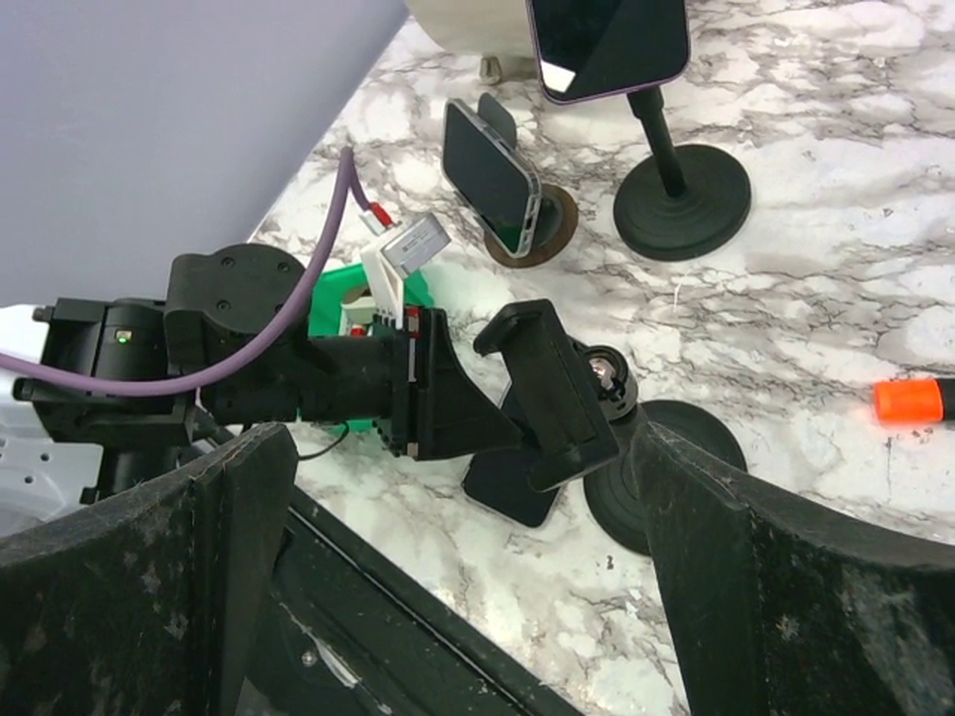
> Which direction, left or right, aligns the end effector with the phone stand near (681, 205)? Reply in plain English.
Relative to my fingers, the phone stand near (681, 205) is on my right.
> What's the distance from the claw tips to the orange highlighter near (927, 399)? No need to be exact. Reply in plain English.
The gap between the jaw tips and the orange highlighter near (927, 399) is about 35 cm.
